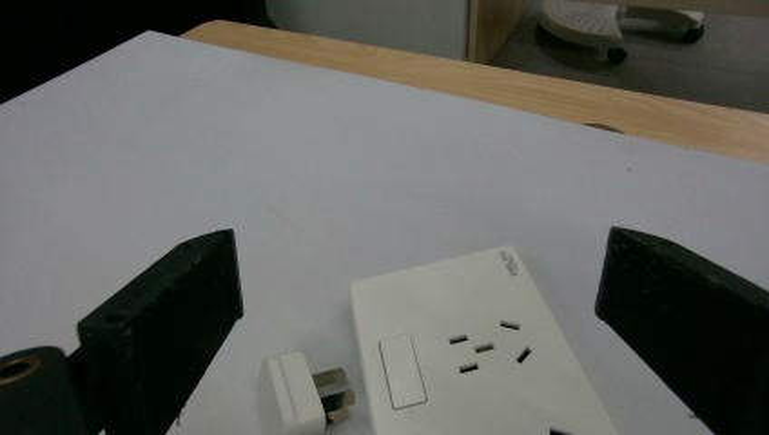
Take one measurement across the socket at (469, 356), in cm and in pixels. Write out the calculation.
True span ≈ 8.5 cm
Opposite edges: (363, 375), (565, 339)
Span in the image = √((565 − 363)² + (375 − 339)²) = 205 px
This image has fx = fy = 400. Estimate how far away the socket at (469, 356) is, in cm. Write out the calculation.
Depth = focal length × true span / span in the image = 400 × 8.5 / 205 = 16.6 cm
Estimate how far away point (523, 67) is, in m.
1.540
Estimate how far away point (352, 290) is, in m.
0.191
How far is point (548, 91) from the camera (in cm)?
36.7
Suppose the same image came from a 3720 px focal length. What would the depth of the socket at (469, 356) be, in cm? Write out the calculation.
Depth = focal length × true span / span in the image = 3720 × 8.5 / 205 = 154.2 cm
